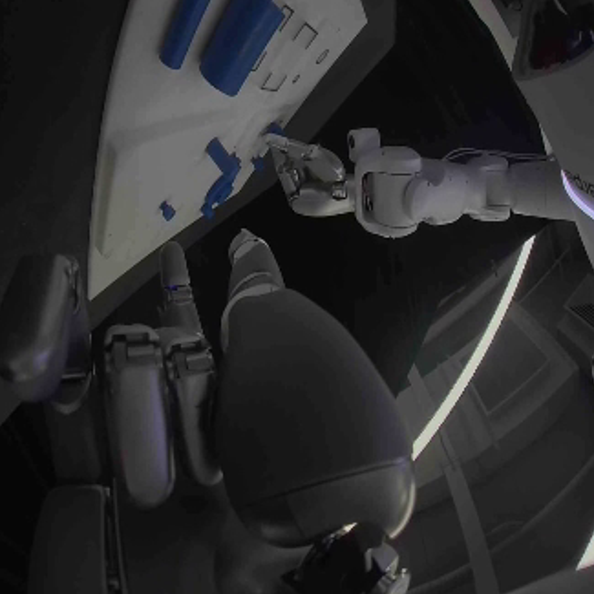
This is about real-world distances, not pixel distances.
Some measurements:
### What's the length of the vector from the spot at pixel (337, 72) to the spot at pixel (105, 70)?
458 millimeters

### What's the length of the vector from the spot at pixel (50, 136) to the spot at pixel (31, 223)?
59 millimeters

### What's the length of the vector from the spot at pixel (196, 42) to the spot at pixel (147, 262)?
324 millimeters

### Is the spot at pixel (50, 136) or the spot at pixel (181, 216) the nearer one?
the spot at pixel (50, 136)

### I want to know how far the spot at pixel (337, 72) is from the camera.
416 millimeters

